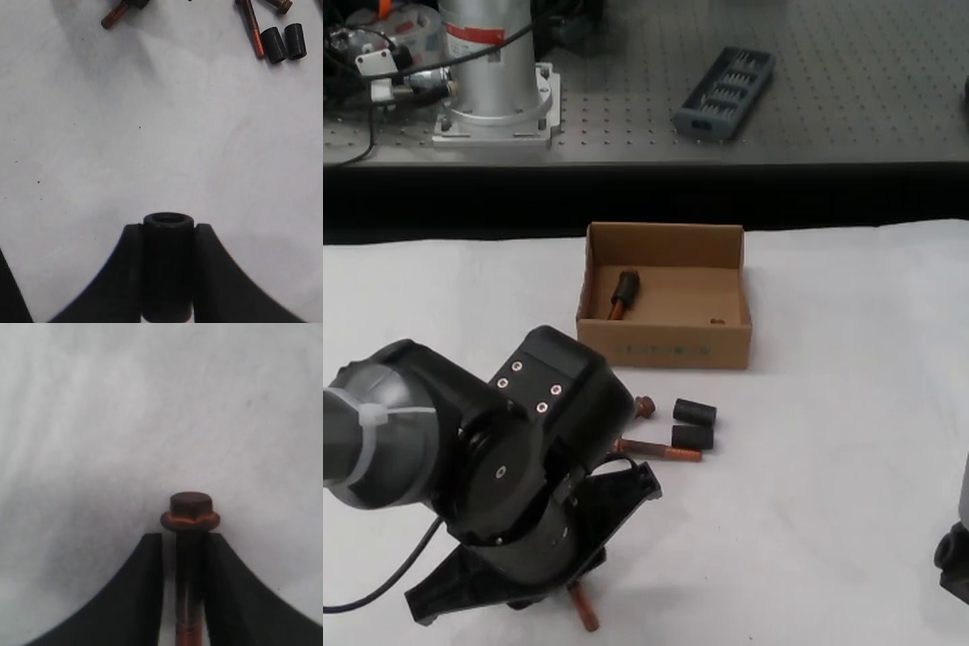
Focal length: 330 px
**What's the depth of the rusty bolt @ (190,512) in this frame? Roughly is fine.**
The scene depth at the rusty bolt @ (190,512) is 11 centimeters.

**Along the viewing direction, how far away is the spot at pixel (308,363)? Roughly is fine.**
The spot at pixel (308,363) is at a depth of 12 centimeters.

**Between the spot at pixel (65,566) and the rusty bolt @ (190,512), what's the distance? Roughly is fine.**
Going straight from the spot at pixel (65,566) to the rusty bolt @ (190,512) covers 5 centimeters.

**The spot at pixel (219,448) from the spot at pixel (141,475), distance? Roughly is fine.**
As the crow flies, the spot at pixel (219,448) to the spot at pixel (141,475) is 3 centimeters.

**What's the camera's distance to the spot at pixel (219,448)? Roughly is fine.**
Judging by eye, the spot at pixel (219,448) is 12 centimeters from the camera.

